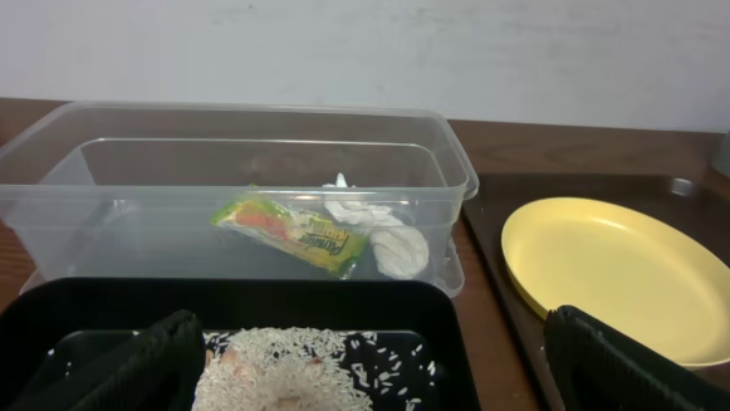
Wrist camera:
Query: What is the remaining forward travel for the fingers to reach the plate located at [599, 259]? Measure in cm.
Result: roughly 22.3 cm
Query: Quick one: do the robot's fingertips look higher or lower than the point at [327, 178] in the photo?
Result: lower
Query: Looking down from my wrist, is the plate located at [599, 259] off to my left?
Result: no
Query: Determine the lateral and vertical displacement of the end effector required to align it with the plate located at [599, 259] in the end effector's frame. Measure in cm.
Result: right by 20.1 cm / down by 14.4 cm
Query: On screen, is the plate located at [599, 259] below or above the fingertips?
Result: above
